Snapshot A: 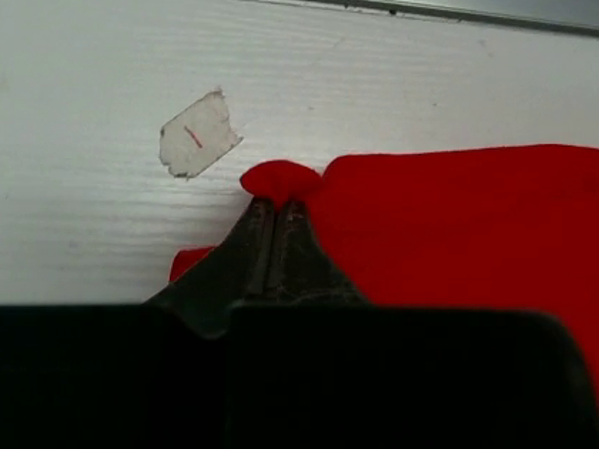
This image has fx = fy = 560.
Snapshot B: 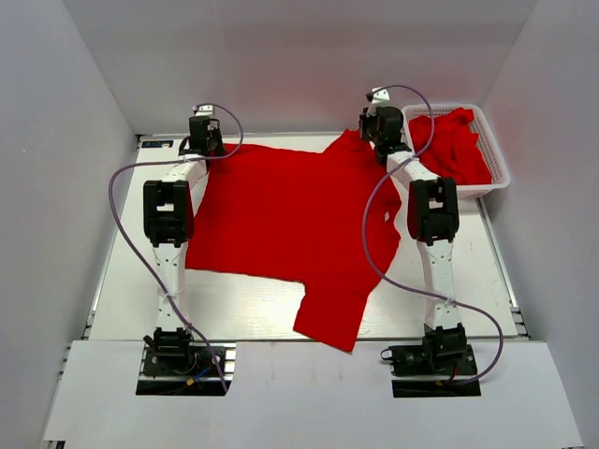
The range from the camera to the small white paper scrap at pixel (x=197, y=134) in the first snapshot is 191 millimetres.
